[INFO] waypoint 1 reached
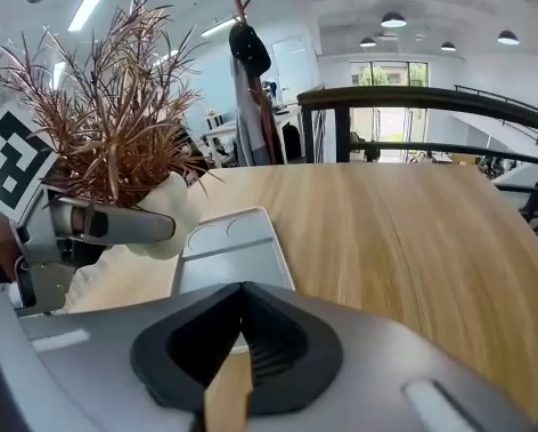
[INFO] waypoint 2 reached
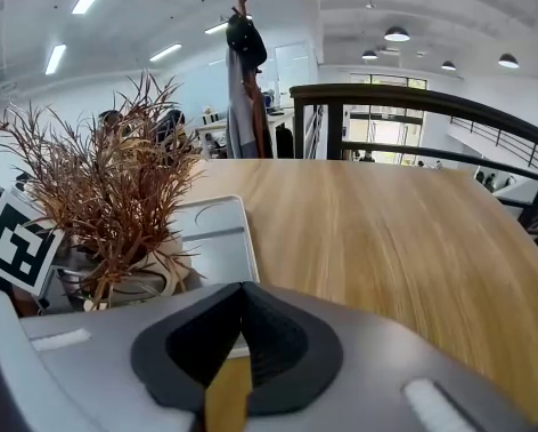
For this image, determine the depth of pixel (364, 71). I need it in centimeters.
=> 427.1 cm or so.
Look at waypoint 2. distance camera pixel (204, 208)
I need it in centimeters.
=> Pixel (204, 208) sits about 37.2 cm away.
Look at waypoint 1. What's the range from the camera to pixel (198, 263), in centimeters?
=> Maybe 34.9 cm.
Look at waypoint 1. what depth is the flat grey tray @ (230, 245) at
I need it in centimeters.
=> The depth is 37.8 cm.
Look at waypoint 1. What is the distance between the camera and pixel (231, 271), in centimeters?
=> Looks like 32.8 cm.
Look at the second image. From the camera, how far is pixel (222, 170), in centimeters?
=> Maybe 58.7 cm.
